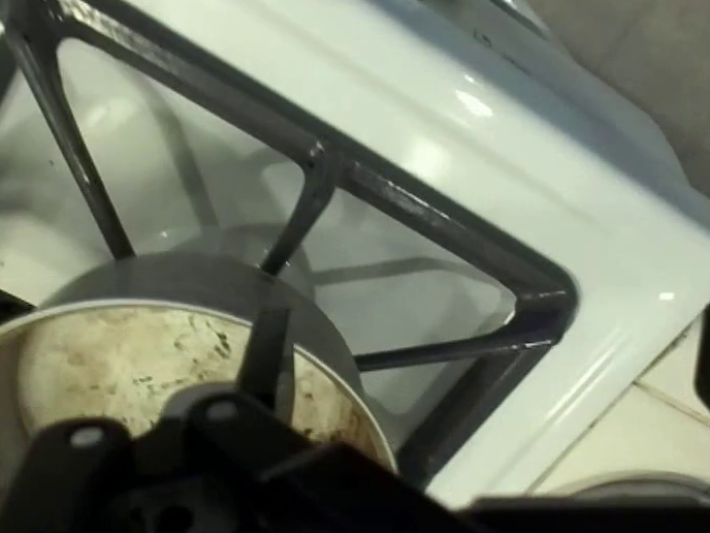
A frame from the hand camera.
Question: How much distance separates the camera from the spot at pixel 121,271? In mm, please.
Answer: About 250 mm from the camera.

Question: From where this photo was taken, how far away is the spot at pixel 310,428? In mm, please.
Answer: 311 mm.

Question: Along the viewing direction, how far away is the spot at pixel 264,291? In mm, please.
Answer: Its depth is about 254 mm.

Question: Range to the spot at pixel 617,332? In mm, please.
Answer: The spot at pixel 617,332 sits about 338 mm away.

